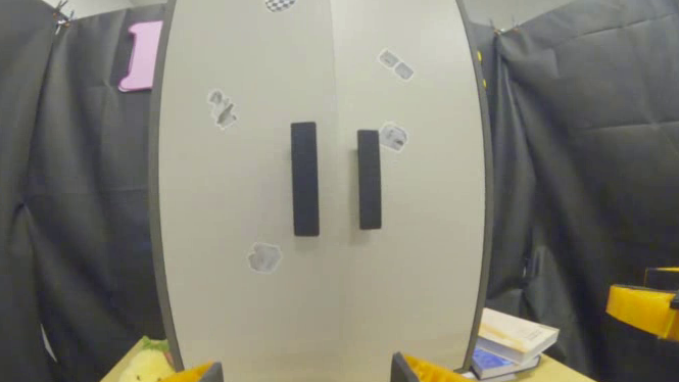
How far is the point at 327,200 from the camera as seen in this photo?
0.395 metres

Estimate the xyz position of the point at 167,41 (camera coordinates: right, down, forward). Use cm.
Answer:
(-26.2, -27.4, 41.2)

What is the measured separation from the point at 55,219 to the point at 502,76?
1.858 m

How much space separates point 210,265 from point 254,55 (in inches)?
12.96

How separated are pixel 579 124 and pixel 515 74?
0.370 meters

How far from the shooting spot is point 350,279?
1.484 feet

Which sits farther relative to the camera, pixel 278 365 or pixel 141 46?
pixel 141 46

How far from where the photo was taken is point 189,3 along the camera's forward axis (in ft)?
1.348

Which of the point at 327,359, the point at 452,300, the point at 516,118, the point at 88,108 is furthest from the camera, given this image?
the point at 516,118

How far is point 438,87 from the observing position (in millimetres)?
497

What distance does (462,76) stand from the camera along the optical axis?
511 millimetres

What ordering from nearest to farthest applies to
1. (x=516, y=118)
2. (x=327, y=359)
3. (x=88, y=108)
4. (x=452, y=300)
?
(x=327, y=359) < (x=452, y=300) < (x=88, y=108) < (x=516, y=118)

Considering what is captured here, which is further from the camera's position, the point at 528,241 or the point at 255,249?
the point at 528,241

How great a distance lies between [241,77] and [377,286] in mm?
391

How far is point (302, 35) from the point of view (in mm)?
397

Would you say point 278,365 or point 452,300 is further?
point 452,300

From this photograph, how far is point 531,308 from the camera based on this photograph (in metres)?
1.154

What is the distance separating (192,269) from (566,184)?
124.6 centimetres

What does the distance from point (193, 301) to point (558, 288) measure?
1.347 metres

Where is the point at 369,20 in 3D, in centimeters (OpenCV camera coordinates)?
(5.5, -31.6, 46.7)

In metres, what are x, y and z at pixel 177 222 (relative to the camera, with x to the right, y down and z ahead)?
(-0.222, 0.047, 0.405)

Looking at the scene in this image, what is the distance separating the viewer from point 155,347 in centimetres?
51.7

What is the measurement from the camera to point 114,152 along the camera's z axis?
912 mm
